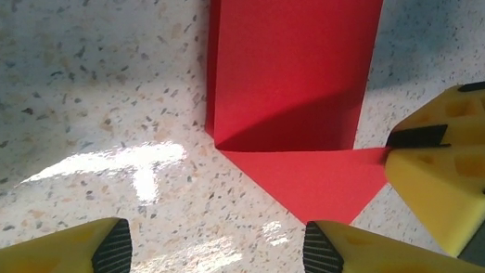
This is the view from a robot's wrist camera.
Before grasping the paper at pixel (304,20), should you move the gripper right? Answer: Yes.
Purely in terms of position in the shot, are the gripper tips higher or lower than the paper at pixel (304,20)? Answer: Lower.
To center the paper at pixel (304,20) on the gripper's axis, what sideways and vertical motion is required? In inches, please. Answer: 1.4 in right and 1.4 in up.
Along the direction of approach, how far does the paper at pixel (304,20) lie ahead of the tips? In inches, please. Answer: Roughly 3.0 in.
